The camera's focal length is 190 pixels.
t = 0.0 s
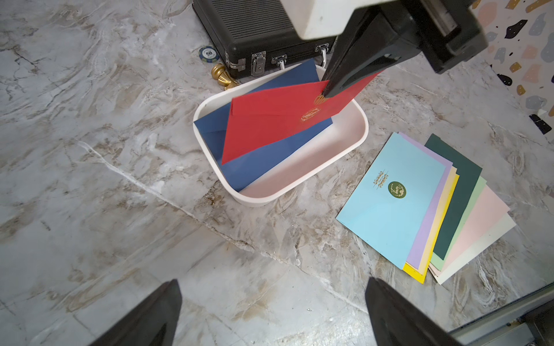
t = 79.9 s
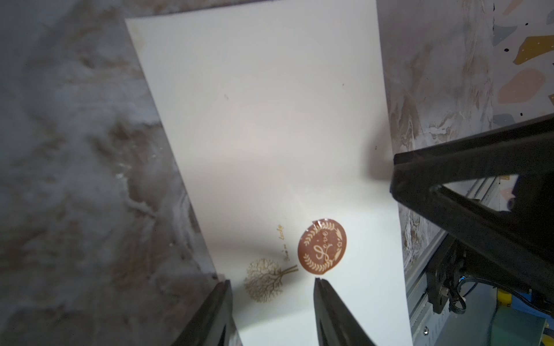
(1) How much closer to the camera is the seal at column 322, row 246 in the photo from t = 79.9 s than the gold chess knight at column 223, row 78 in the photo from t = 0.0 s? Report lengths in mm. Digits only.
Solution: 219
